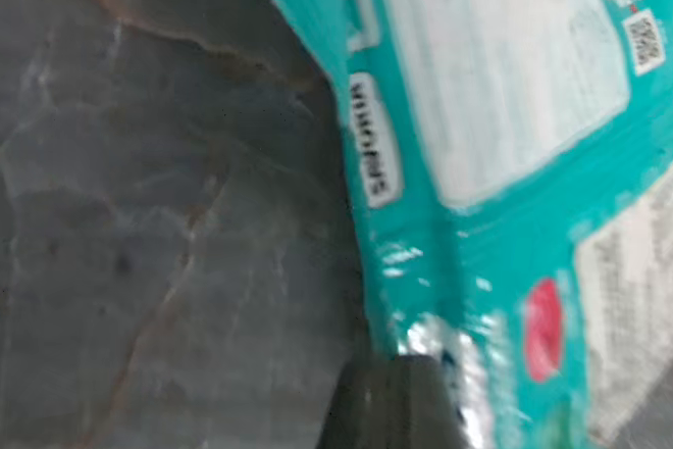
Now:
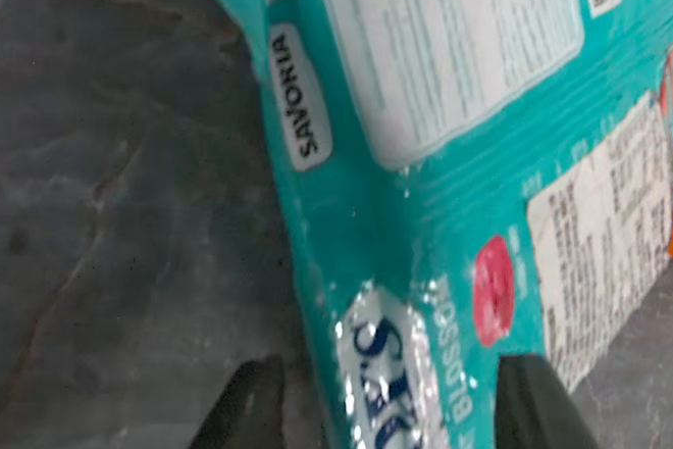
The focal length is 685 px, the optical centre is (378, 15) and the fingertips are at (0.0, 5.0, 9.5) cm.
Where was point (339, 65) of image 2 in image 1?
[409, 112]
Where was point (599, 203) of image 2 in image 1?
[641, 252]
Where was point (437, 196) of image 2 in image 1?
[494, 236]
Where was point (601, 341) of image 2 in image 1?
[640, 387]
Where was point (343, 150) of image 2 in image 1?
[411, 190]
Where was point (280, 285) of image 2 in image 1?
[344, 316]
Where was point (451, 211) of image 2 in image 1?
[505, 251]
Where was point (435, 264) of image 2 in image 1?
[491, 301]
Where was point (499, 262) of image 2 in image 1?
[549, 303]
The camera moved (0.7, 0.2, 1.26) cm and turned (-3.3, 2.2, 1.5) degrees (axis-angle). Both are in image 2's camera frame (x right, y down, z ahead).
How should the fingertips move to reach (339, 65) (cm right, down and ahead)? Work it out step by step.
In image 1: (409, 112)
Lens distortion: small
Without the rotation = (409, 112) rotated by (3.3, -2.2, -1.5) degrees = (385, 71)
Shift in x = 385 - 339 = 46 px
Pixels from centre = 385 - 378 = 7 px
Depth = (focal length · move right - pixels from centre · move ahead) / shift = (685 · 0.7 - 7 · 1.26) / 46 = (479.5 - 8.82) / 46 = 470.68 / 46 = 10.2 cm
Right of the camera = (x - centre x) · depth / focal length = (339 - 378) · 10.2 / 685 = -0.6 cm
Down from the camera = (y - centre y) · depth / focal length = (65 - 15) · 10.2 / 685 = 0.7 cm
From the fingertips = (right, down, depth) - fingertips = (-0.6, 0.7, 10.2) - (0.0, 5.0, 9.5) = (-0.6, -4.3, 0.7) cm
Between the fingers? no
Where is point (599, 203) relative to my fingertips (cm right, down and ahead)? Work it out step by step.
In image 1: (641, 252)
Lens distortion: small
Without the rotation = (641, 252) rotated by (3.3, -2.2, -1.5) degrees = (612, 199)
Shift in x = 612 - 599 = 13 px
Pixels from centre = 612 - 378 = 234 px
Depth = (focal length · move right - pixels from centre · move ahead) / shift = (685 · 0.7 - 234 · 1.26) / 13 = (479.5 - 294.84) / 13 = 184.66 / 13 = 14.2 cm
Right of the camera ≈ 4.6 cm
Down from the camera ≈ 3.7 cm
From the fingertips = (right, down, depth) - fingertips = (4.6, 3.7, 14.2) - (0.0, 5.0, 9.5) = (4.6, -1.3, 4.7) cm
Between the fingers? no
